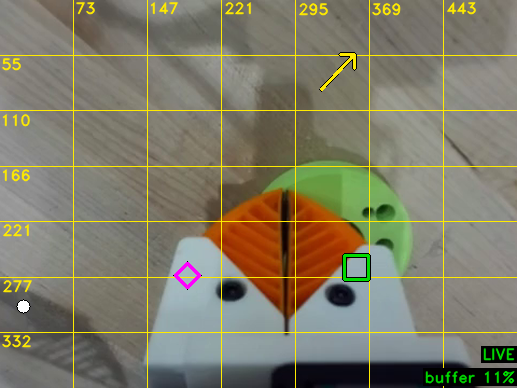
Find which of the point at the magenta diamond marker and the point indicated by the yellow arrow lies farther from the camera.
The point indicated by the yellow arrow
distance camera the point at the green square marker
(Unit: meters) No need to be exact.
0.12 metres
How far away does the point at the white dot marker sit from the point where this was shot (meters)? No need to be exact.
0.25 metres
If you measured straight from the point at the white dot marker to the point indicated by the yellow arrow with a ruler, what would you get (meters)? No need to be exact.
0.24 metres
